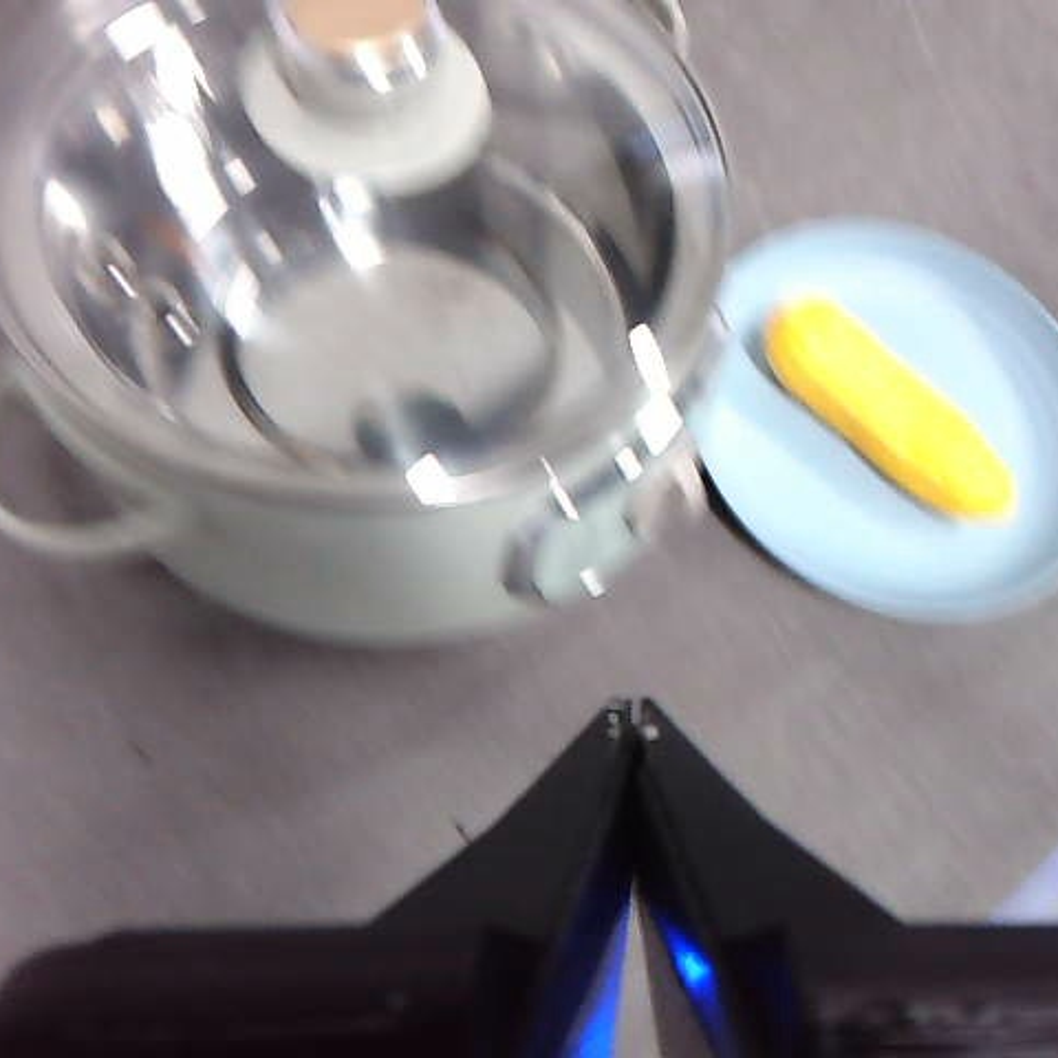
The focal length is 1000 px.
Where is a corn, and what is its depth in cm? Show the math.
Location: (889, 406)
Edge pixels: (771, 310), (1007, 516)
Span in the image = √((1007 - 771)² + (516 - 310)²) = 313 px
True span ≈ 14.4 cm
Depth = focal length × true span / span in the image = 1000 × 14.4 / 313 = 46.0 cm
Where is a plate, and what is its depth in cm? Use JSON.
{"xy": [1012, 552], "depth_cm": 45.6}
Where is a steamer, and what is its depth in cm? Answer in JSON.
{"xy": [329, 530], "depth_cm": 29.7}
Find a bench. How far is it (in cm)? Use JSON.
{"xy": [175, 772], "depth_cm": 38.1}
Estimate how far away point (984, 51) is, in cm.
59.5
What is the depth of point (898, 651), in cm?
43.8
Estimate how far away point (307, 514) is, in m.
0.29
